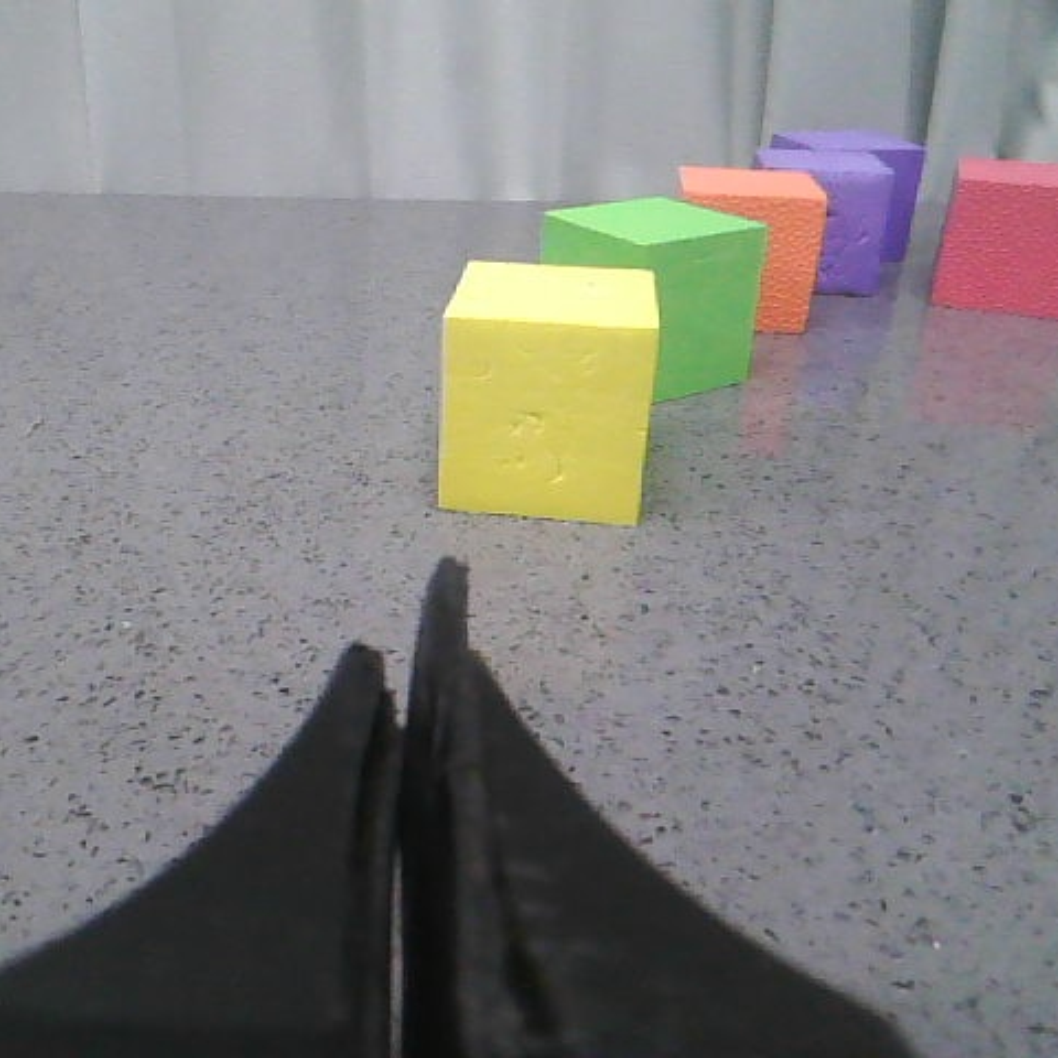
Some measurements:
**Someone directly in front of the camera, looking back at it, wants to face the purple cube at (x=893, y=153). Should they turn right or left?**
Left.

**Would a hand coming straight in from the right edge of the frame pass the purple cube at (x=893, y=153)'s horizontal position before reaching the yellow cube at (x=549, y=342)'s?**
Yes.

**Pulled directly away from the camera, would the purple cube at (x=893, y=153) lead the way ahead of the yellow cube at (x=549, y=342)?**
Yes.

